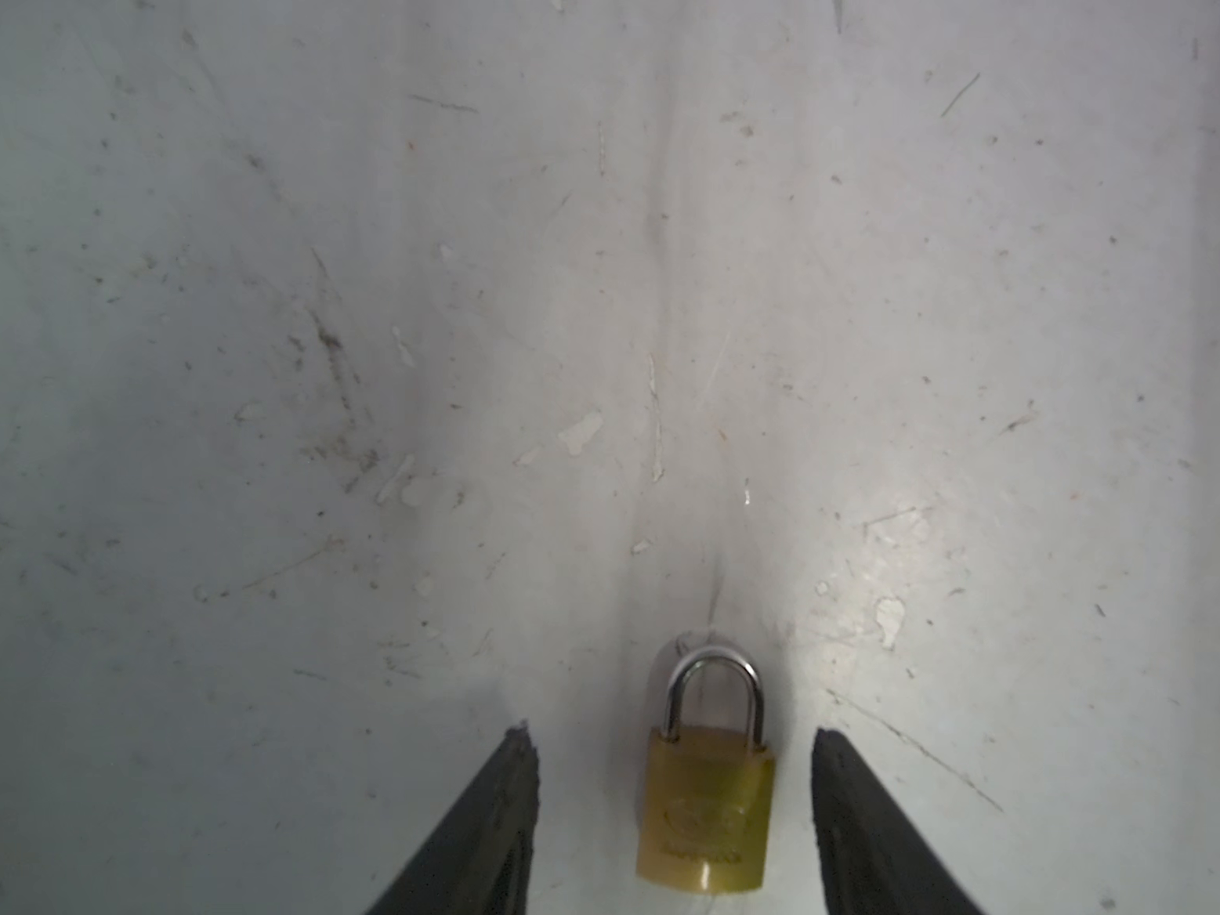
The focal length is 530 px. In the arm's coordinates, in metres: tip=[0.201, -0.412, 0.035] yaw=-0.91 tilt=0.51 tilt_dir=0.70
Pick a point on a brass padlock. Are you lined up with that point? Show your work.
Brass padlock: at (706, 813)
Where the gripper would land: (676, 752)
Error right in the image ≈ 0.006 m
Error up in the image ≈ -0.011 m
Image right, in the arm's axes = (cos(yaw), sin(yaw)) = (cos(-0.91), sin(-0.91)) = (0.614, -0.790)
Image up, in the arm's axes = (-sin(yaw), cos(yaw)) = (0.790, 0.614)
Move = error right * image right + error up * image up = 0.006 * (0.614, -0.790) + (-0.011) * (0.790, 0.614) = (-0.005, -0.011) m
Goal = tip + move = (0.201, -0.412) + (-0.005, -0.011) = (0.196, -0.423) m
Length of the move = sqrt((-0.005)^2 + (-0.011)^2) = 0.012 m
Lined up (within 0.02 m)? 0.012 < 0.02, so yes
